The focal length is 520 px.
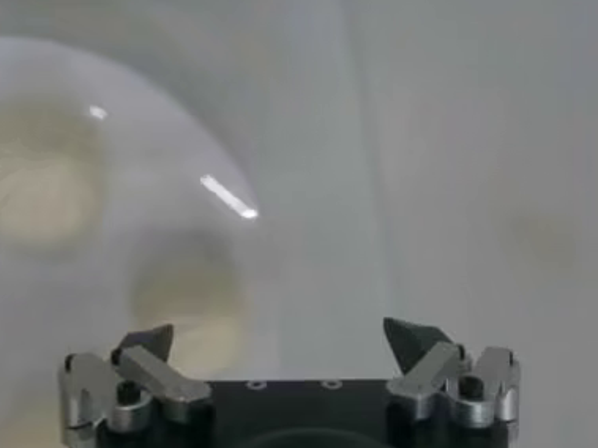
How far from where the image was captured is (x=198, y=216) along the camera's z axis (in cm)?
39.7

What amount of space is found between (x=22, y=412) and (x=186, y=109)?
0.824ft

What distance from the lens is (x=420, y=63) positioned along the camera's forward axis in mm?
511

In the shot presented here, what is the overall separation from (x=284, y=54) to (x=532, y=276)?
30.6 centimetres

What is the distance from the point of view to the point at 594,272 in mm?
419

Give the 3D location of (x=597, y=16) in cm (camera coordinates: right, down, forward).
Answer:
(22.9, -16.1, 41.5)

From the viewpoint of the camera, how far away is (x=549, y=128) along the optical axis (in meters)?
0.439

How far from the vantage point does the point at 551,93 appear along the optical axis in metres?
0.437

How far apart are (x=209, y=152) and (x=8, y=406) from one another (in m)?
0.224

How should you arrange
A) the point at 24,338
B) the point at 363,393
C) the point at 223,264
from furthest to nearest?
the point at 223,264 > the point at 24,338 > the point at 363,393

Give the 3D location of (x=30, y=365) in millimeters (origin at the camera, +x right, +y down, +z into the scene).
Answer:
(-157, 83, 293)

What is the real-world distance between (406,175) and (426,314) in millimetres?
136

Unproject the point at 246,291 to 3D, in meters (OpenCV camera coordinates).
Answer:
(-0.044, 0.055, 0.425)

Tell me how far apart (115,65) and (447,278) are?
0.343 metres

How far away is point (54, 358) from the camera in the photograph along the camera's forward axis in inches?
11.95

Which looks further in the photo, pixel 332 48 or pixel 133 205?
pixel 332 48

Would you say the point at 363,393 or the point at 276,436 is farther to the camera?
the point at 363,393

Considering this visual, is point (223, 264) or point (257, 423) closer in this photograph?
point (257, 423)

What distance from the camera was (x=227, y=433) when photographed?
0.472ft

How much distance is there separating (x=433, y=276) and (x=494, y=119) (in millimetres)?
154

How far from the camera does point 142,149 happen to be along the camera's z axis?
1.213ft

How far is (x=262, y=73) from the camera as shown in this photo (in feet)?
1.628

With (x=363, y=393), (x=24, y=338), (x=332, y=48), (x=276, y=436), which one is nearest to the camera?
(x=276, y=436)
